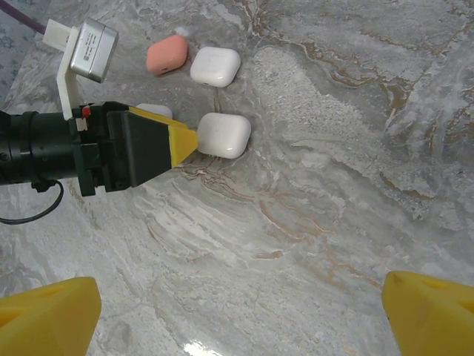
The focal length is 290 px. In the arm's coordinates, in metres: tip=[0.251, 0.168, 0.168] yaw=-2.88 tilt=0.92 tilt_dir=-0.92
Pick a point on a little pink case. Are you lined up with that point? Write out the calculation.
Little pink case: at (167, 55)
Where the gripper would land, going straight down: (330, 290)
Offset right in the picture ≈ -0.159 m
Offset up in the picture ≈ 0.282 m
Picture right, in the arm's axes = (cos(yaw), sin(yaw)) = (cos(-2.88), sin(-2.88)) = (-0.966, -0.259)
Picture up, in the arm's axes = (-sin(yaw), cos(yaw)) = (0.259, -0.966)
Move = offset right × picture right + offset up × picture up = -0.159 × (-0.966, -0.259) + 0.282 × (0.259, -0.966) = (0.227, -0.231) m
New position = tip + move = (0.251, 0.168) + (0.227, -0.231) = (0.478, -0.063) m
Distance to move = √(0.227² + (-0.231)²) = 0.324 m
Lined up (within 0.02 m)? 0.324 ≥ 0.02, so no
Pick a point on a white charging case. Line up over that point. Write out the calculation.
White charging case: at (216, 64)
Where the gripper would land, going straight down: (330, 290)
Offset right in the picture ≈ -0.085 m
Offset up in the picture ≈ 0.234 m
Picture right, in the arm's axes = (cos(yaw), sin(yaw)) = (cos(-2.88), sin(-2.88)) = (-0.966, -0.259)
Picture up, in the arm's axes = (-sin(yaw), cos(yaw)) = (0.259, -0.966)
Move = offset right × picture right + offset up × picture up = -0.085 × (-0.966, -0.259) + 0.234 × (0.259, -0.966) = (0.143, -0.204) m
New position = tip + move = (0.251, 0.168) + (0.143, -0.204) = (0.394, -0.036) m
Distance to move = √(0.143² + (-0.204)²) = 0.249 m
Lined up to begin with (within 0.02 m)? 0.249 ≥ 0.02, so no
